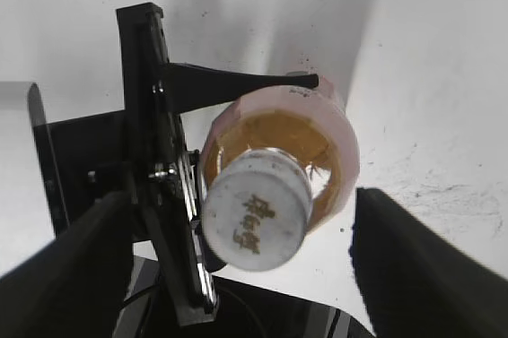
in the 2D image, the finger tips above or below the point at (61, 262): above
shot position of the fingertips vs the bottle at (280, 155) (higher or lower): lower
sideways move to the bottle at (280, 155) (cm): 1.1 to the right
